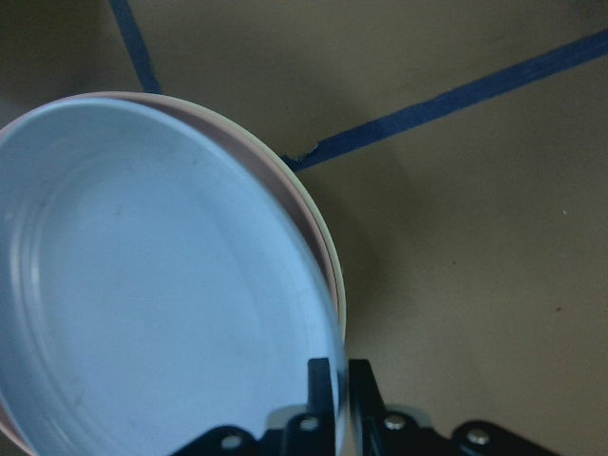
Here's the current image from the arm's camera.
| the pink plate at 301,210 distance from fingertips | 7.1 cm. |
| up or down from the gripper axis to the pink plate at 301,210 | Up. |
